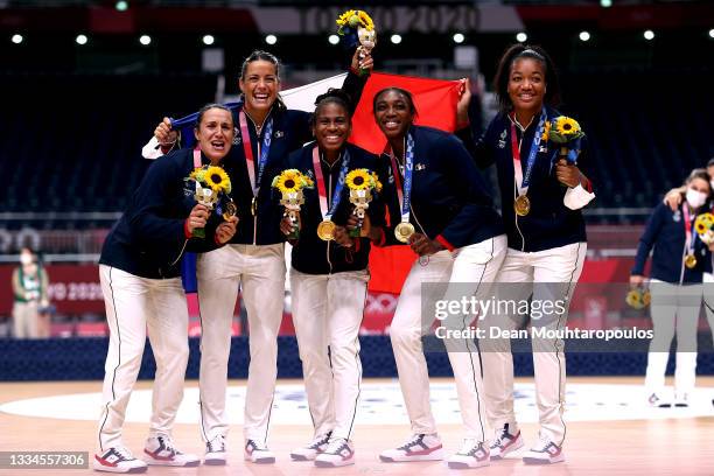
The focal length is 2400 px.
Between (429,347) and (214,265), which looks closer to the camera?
(214,265)

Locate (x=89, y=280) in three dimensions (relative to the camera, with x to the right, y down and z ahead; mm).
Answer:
(-2935, 467, 26328)

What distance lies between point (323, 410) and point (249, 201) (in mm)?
1202

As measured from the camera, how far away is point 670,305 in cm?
1905

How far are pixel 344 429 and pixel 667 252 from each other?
276 inches

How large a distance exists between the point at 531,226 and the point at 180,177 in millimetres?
1841

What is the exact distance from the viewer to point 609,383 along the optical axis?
2323 centimetres

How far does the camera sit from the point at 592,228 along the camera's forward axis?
1045 inches

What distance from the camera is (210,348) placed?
12.8 meters

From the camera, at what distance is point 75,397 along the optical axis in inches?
843

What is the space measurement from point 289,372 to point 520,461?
1238cm

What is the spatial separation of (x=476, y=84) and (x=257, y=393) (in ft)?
104

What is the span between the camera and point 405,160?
12.5m

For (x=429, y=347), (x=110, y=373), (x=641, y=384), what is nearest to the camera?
(x=110, y=373)

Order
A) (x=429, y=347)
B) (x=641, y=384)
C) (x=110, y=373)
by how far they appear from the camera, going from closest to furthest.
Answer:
(x=110, y=373) < (x=429, y=347) < (x=641, y=384)

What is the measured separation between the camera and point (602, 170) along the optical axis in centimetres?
4366

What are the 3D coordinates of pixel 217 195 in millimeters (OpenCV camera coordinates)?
(-686, -209, 11812)

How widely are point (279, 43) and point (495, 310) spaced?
1547 inches

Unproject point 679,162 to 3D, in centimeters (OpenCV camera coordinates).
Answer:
(596, -139, 4434)

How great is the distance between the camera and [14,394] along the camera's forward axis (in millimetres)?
21922

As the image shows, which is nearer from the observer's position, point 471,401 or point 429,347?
point 471,401

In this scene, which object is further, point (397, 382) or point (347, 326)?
point (397, 382)

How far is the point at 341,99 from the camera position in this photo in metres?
12.8
